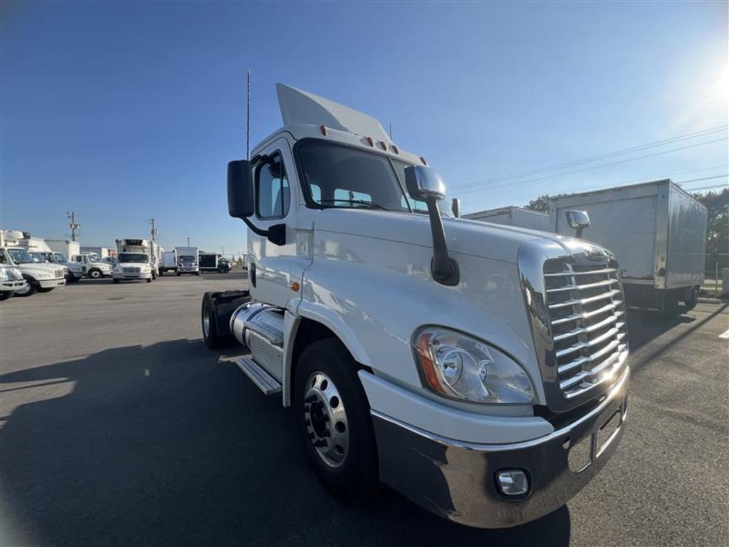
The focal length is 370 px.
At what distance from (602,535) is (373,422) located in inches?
61.0

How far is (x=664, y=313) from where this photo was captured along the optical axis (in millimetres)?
10906

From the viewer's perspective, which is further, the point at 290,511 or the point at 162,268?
the point at 162,268

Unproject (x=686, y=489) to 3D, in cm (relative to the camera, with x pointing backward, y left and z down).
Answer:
(-265, -232, 155)

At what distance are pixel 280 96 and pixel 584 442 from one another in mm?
3815

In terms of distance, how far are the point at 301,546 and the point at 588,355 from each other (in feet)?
6.37

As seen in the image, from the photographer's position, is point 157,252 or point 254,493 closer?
point 254,493

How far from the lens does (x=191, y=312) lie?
11812 millimetres

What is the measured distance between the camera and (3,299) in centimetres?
1527

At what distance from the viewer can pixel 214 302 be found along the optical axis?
634cm

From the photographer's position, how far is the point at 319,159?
327 cm

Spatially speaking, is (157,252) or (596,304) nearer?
(596,304)

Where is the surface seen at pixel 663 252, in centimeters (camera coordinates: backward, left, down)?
(-888, -719, -50)

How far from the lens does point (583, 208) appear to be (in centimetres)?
1048

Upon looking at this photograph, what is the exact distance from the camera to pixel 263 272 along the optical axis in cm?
391

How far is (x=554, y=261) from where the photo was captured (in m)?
1.92

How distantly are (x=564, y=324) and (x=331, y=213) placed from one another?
177 centimetres

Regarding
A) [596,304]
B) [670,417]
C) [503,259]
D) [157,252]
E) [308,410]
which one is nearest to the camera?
[503,259]

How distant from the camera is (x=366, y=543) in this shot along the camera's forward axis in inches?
83.9

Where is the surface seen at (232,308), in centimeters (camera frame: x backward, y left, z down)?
(-638, 229, 61)

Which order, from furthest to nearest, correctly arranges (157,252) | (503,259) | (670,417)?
(157,252) → (670,417) → (503,259)

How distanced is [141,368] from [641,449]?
6277mm

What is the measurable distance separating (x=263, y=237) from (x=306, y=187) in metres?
1.00
